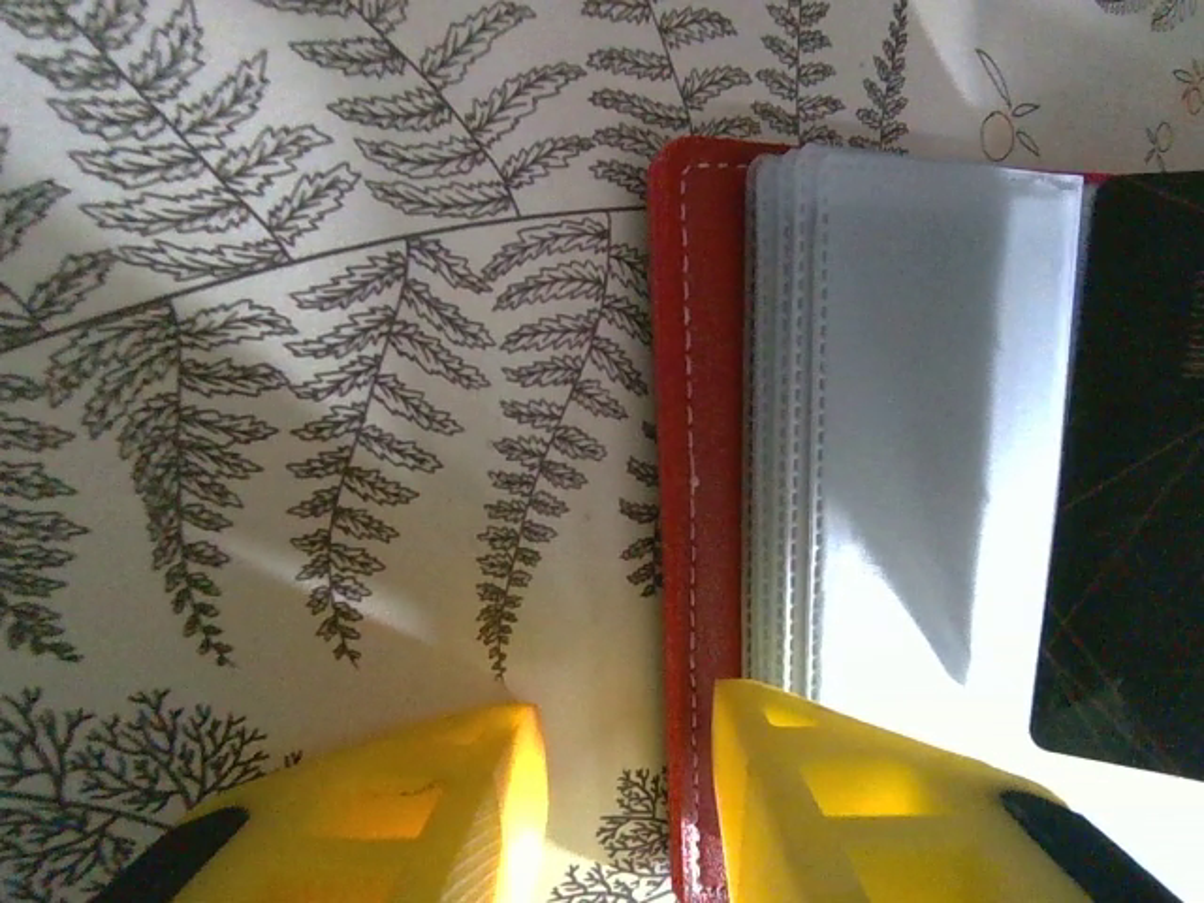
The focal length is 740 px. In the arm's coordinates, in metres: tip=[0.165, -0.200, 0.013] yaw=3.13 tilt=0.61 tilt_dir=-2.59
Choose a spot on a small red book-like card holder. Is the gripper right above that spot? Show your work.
Small red book-like card holder: pixel (697, 179)
Where the gripper would land: (606, 707)
Gap right in the image ≈ 0.009 m
Gap up in the image ≈ 0.067 m
Image right, in the arm's axes = (cos(yaw), sin(yaw)) = (cos(3.13), sin(3.13)) = (-1.000, 0.012)
Image up, in the arm's axes = (-sin(yaw), cos(yaw)) = (-0.012, -1.000)
Move = gap right × image right + gap up × image up = 0.009 × (-1.000, 0.012) + 0.067 × (-0.012, -1.000) = (-0.010, -0.067) m
Target = tip + move = (0.165, -0.200) + (-0.010, -0.067) = (0.155, -0.267) m
Distance to move = √((-0.010)² + (-0.067)²) = 0.068 m
Lined up (within 0.02 m)? 0.068 ≥ 0.02, so no
